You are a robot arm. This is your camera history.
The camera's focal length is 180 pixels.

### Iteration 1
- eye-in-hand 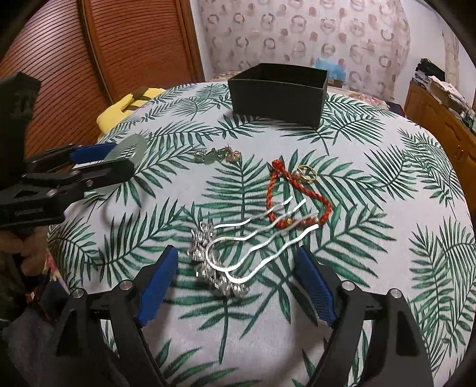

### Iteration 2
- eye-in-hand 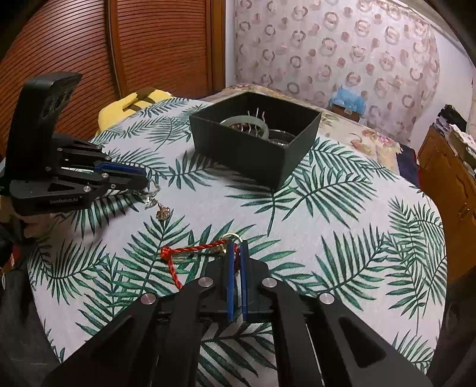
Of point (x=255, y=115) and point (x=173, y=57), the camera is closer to point (x=255, y=115).
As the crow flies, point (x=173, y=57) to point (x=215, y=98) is 15.6 inches.
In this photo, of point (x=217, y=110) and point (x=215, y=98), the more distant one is point (x=215, y=98).
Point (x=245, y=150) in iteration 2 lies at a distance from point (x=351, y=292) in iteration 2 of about 6.7 inches.
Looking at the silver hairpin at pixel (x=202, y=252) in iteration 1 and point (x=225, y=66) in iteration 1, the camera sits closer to the silver hairpin at pixel (x=202, y=252) in iteration 1.
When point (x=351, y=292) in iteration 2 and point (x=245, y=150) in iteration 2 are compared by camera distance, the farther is point (x=245, y=150) in iteration 2.
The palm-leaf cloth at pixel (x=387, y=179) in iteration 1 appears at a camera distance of 5.8 inches.
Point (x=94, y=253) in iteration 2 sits 5.6 inches from the camera.
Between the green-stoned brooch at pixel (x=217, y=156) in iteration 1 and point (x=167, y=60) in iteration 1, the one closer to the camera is the green-stoned brooch at pixel (x=217, y=156) in iteration 1.
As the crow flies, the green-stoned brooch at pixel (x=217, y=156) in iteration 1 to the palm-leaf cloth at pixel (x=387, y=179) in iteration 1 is 7.5 inches.
